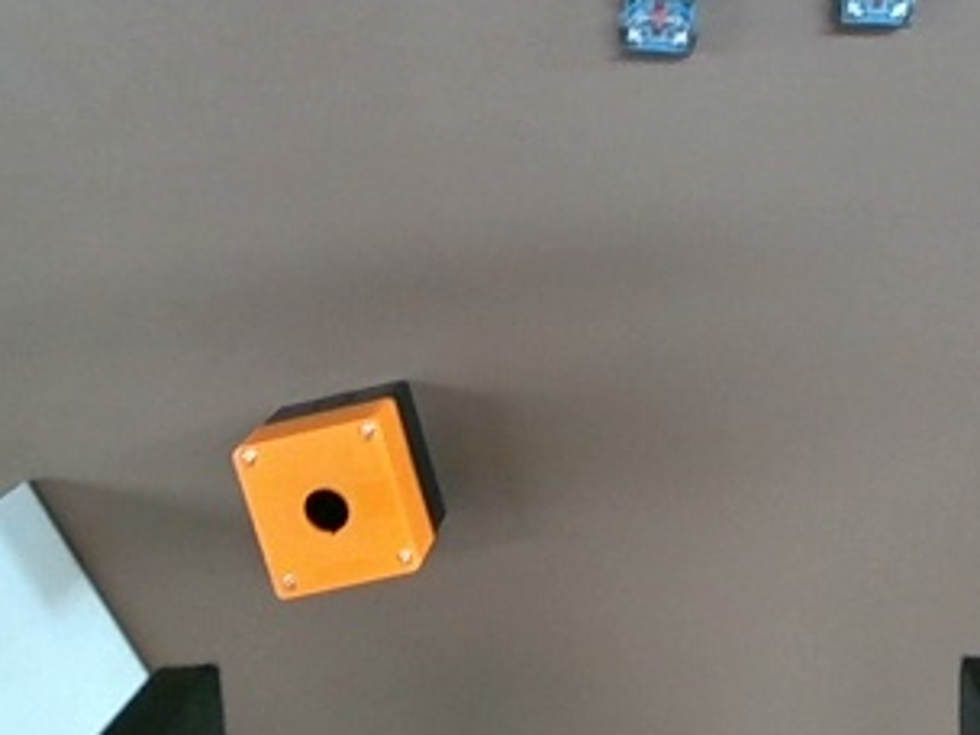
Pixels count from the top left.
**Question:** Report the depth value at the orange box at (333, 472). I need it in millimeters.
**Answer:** About 582 millimeters.

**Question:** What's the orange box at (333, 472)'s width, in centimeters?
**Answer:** Approximately 8.7 centimeters.

